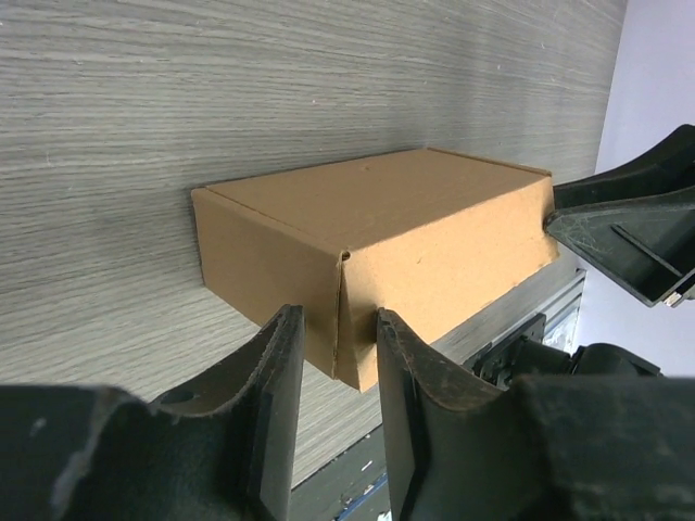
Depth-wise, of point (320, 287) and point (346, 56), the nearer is point (320, 287).
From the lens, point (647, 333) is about 71.1 centimeters away.
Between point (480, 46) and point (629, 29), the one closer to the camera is point (480, 46).
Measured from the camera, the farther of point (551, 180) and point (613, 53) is point (613, 53).
